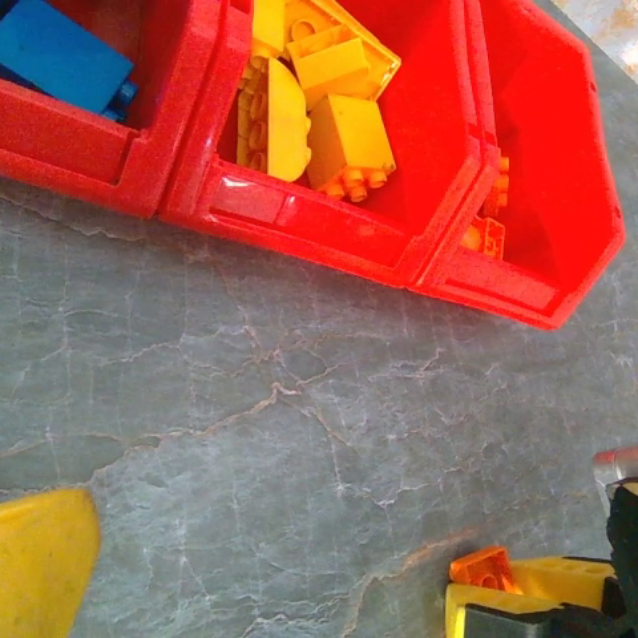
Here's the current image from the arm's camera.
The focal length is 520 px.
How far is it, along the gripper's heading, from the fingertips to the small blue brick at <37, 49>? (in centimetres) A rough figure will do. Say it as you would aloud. twelve centimetres
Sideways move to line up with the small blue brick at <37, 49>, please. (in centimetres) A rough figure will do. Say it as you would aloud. eleven centimetres to the left
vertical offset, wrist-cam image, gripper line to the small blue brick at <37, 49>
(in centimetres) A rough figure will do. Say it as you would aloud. eight centimetres up
